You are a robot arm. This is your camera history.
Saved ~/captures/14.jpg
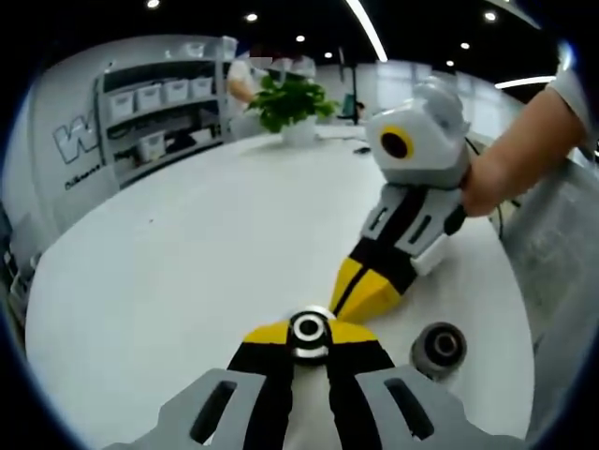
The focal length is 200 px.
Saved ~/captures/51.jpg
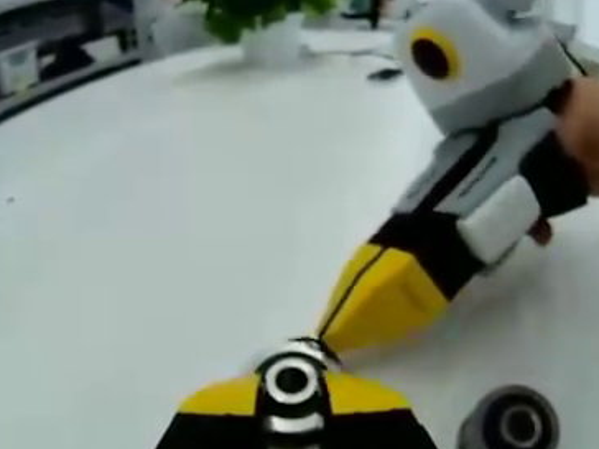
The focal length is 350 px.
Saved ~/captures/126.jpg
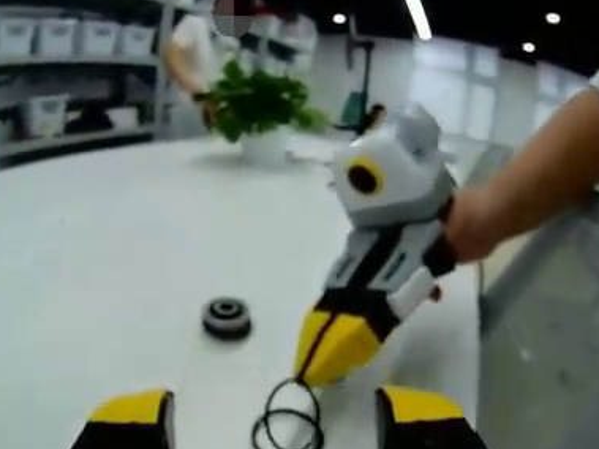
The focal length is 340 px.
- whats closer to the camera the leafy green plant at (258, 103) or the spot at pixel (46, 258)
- the spot at pixel (46, 258)
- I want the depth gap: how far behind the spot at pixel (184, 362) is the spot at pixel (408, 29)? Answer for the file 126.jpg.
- around 444.1 centimeters
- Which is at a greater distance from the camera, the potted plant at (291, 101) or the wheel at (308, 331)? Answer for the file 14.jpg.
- the potted plant
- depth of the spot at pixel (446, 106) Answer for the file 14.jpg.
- around 9.4 centimeters
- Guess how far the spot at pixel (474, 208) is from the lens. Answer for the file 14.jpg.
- around 13.2 centimeters
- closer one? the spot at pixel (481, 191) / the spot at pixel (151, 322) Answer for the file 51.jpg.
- the spot at pixel (481, 191)
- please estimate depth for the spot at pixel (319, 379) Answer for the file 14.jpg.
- around 10.3 centimeters
